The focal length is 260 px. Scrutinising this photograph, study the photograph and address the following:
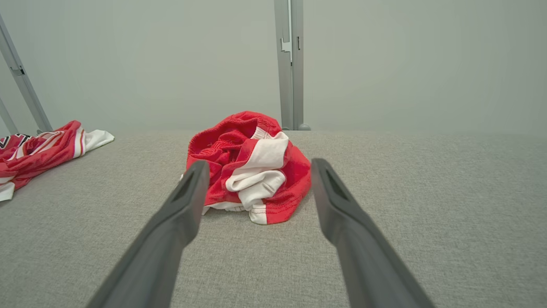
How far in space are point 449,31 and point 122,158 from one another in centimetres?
79.6

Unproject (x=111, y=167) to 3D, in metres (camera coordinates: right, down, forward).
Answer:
(-0.270, 0.022, 0.406)

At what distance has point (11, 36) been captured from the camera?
828mm

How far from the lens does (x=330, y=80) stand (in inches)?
29.85

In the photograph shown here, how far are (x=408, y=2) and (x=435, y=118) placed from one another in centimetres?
32.1

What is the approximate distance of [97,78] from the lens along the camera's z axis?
86.0 centimetres

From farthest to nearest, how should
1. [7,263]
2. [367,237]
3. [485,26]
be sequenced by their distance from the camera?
1. [485,26]
2. [7,263]
3. [367,237]

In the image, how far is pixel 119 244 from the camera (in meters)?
0.27

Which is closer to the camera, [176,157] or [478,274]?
[478,274]

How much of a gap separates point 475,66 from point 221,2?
68.6 cm

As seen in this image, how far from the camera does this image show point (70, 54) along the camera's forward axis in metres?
0.83

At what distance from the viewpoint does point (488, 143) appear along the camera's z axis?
1.373 feet

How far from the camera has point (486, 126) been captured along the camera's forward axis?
741 mm

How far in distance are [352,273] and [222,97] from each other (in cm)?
80.6

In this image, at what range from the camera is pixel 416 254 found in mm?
243

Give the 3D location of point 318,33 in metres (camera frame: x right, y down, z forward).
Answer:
(0.122, -0.328, 0.701)

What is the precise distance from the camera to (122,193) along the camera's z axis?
341 mm

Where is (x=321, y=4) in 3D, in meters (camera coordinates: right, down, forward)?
(0.124, -0.388, 0.668)

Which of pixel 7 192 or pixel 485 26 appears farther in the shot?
pixel 485 26

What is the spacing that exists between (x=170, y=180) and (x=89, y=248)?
0.13 meters

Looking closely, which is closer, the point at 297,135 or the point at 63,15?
the point at 297,135

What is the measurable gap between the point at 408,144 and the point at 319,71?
402mm

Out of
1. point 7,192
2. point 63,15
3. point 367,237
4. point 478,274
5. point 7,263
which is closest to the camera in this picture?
point 367,237
